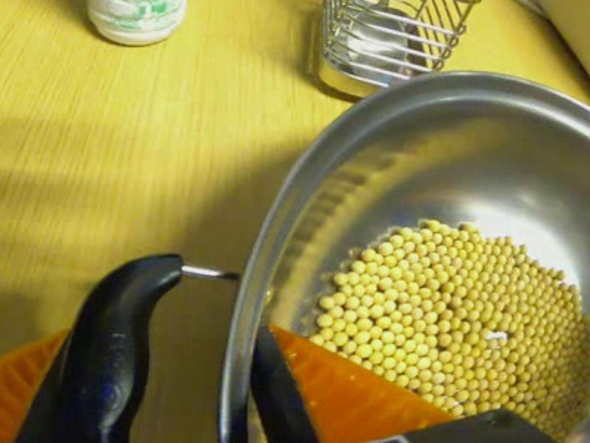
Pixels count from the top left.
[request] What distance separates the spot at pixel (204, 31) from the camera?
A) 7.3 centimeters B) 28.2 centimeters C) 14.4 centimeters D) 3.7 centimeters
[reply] B)
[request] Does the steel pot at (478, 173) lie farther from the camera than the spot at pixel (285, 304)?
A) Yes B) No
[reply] A)
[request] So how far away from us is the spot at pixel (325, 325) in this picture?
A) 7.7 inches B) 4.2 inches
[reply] A)
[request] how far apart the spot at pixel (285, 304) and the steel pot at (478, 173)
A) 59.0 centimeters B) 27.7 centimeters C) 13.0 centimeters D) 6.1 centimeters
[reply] C)
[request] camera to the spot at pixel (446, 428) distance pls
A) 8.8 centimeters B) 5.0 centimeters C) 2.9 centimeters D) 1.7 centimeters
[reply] A)
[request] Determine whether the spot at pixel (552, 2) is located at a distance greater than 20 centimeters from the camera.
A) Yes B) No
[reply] A)
